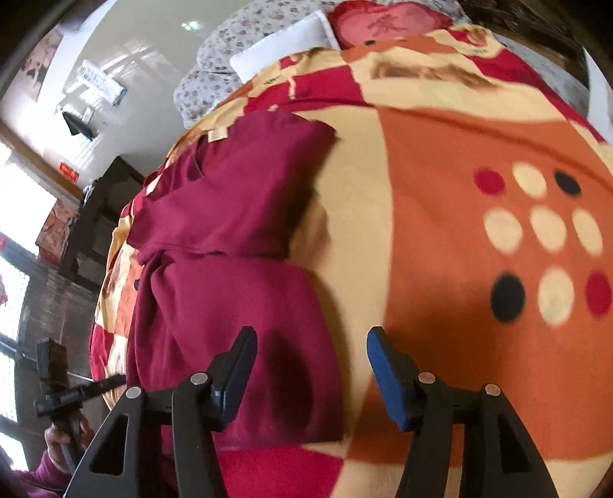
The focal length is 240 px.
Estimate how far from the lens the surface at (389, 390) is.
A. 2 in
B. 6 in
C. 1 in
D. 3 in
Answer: D. 3 in
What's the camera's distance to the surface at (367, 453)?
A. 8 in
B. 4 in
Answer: B. 4 in
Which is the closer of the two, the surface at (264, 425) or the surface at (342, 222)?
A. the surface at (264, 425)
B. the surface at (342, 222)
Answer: A. the surface at (264, 425)
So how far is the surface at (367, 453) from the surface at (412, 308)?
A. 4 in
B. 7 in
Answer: A. 4 in
